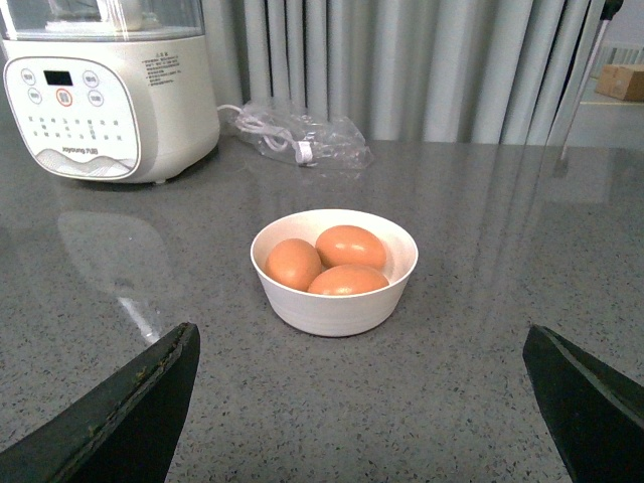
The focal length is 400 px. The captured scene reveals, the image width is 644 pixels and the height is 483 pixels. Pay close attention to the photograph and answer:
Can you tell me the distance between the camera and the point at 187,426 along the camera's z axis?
21.5 cm

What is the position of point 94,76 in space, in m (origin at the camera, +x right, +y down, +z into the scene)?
(-0.235, -0.174, 0.408)

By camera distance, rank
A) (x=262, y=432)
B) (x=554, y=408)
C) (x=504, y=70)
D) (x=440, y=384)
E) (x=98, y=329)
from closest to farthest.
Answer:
(x=554, y=408) → (x=262, y=432) → (x=440, y=384) → (x=98, y=329) → (x=504, y=70)

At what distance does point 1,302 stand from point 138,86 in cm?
24.8

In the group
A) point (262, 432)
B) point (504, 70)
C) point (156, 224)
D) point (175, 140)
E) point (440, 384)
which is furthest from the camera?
point (504, 70)

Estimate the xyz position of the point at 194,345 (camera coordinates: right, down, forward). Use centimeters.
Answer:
(-3.2, 2.5, 10.0)

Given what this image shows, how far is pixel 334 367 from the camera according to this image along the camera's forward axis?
25.0cm

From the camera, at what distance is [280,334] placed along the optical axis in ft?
0.90

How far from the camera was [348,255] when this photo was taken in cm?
30.3

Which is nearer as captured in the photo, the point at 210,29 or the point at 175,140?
the point at 175,140

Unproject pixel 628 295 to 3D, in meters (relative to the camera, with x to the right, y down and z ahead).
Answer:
(0.243, 0.039, 0.315)

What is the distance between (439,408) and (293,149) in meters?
0.45

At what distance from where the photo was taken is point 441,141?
2.238 feet

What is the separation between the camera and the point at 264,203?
0.46 meters

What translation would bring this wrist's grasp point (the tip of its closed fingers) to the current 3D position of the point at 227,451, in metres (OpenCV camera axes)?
(-0.056, 0.082, 0.102)

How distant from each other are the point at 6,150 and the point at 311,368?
66.7 cm

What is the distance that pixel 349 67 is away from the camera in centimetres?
63.8

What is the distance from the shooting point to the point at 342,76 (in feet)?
2.09

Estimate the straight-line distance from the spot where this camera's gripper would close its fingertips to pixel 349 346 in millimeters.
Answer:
171

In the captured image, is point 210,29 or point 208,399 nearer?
point 208,399

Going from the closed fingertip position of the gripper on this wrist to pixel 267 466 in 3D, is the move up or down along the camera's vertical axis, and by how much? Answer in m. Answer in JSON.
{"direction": "down", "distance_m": 0.086}

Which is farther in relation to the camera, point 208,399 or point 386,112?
point 386,112

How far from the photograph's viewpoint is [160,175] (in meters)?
0.49

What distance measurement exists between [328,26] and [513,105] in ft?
1.06

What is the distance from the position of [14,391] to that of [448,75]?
0.66m

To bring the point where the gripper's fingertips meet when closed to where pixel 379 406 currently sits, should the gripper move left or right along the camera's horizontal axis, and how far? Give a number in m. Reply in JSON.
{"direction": "right", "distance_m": 0.024}

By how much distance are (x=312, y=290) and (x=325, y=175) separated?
1.000 feet
